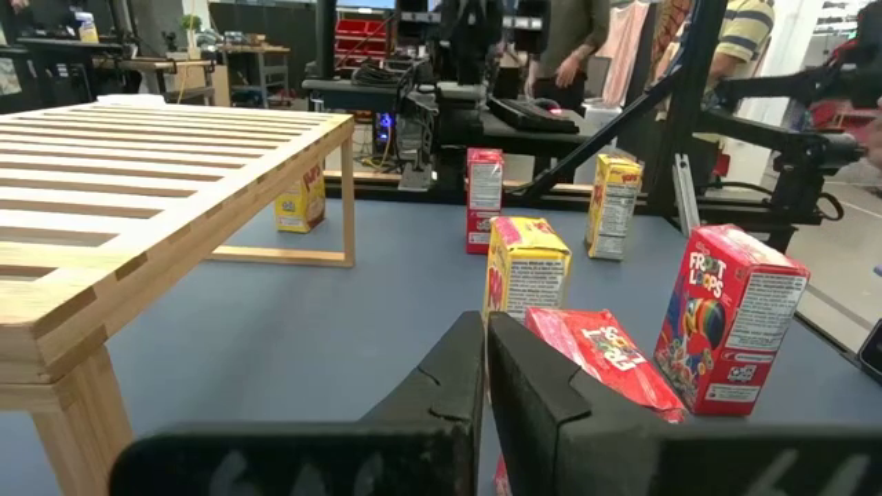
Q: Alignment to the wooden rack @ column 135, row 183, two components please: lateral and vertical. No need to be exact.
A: left: 16 cm and up: 1 cm
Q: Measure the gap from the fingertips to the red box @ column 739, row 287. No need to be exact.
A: about 25 cm
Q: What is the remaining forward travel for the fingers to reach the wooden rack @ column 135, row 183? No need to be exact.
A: about 11 cm
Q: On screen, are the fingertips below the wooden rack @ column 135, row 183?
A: yes
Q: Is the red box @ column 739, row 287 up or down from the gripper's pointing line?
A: down
